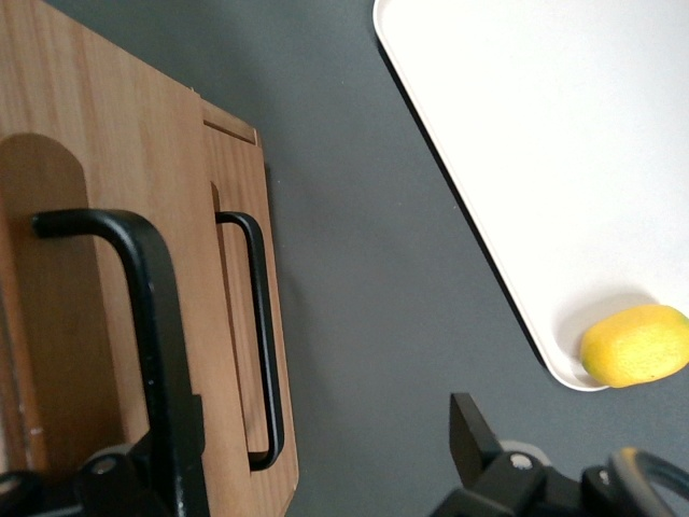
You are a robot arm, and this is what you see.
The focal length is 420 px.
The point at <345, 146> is 0 mm above the table.
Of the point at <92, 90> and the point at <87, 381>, the point at <92, 90> is lower.
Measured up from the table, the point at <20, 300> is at 281 mm.
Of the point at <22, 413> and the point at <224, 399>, the point at <22, 413> is higher.
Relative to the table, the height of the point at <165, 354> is 276 mm.
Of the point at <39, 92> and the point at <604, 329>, the point at <39, 92> is higher.
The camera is 372 mm above the table.
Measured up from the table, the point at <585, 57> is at 0 mm.
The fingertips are 229 mm off the table.
